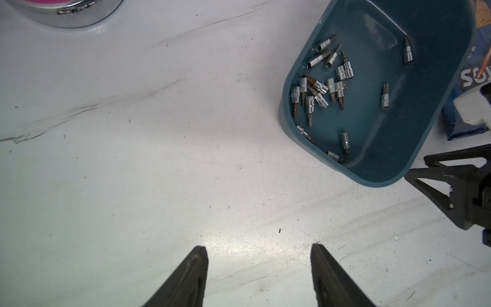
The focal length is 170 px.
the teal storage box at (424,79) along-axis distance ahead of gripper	7 in
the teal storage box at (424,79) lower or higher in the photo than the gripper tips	Higher
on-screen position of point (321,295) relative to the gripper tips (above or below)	Below
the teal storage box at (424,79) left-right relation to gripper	Right
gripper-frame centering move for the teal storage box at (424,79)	9 in to the right, 3 in up
